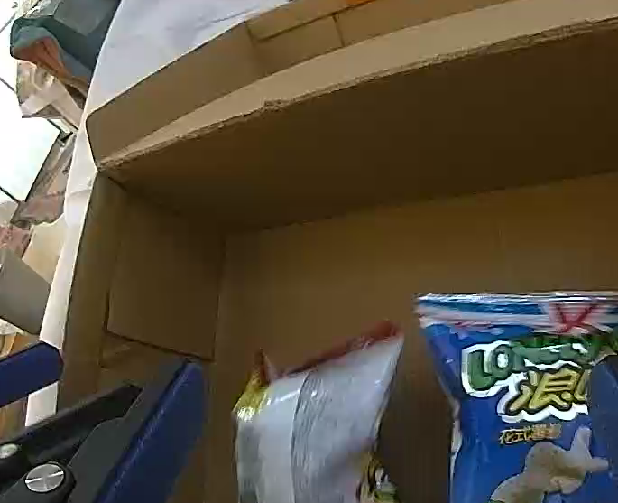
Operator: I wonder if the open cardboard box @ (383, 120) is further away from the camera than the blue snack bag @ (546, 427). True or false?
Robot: True.
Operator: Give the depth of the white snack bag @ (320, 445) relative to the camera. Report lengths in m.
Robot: Roughly 0.210 meters.
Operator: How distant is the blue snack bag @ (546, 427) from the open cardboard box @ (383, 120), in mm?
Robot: Approximately 126 millimeters.
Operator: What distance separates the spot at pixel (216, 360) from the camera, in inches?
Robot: Looks like 12.8 inches.
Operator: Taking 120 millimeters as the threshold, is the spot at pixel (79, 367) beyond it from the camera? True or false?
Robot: True.
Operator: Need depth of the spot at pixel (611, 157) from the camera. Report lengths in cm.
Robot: I'd say 20.7 centimeters.
